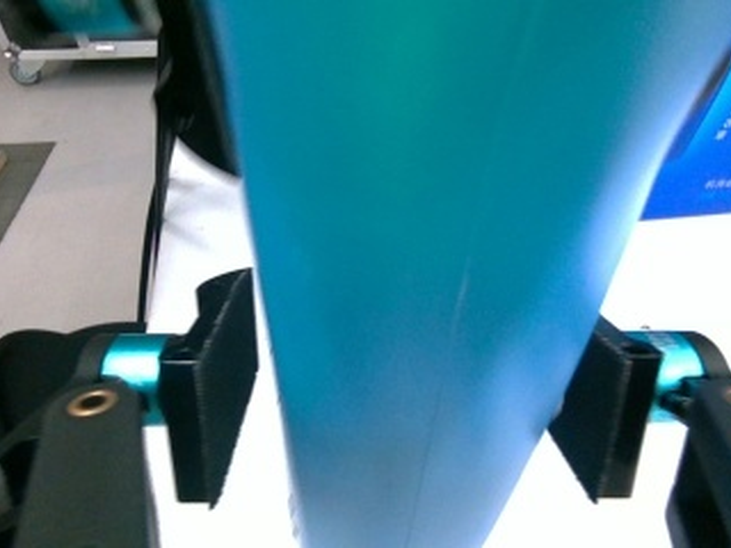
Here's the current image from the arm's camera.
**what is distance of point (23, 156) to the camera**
About 132.8 centimeters.

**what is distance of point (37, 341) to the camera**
About 34.6 centimeters.

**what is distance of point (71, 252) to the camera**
About 109.3 centimeters.

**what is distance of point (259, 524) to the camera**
About 19.2 centimeters.

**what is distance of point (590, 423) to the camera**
About 7.5 centimeters.

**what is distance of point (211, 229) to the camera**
About 30.5 centimeters.

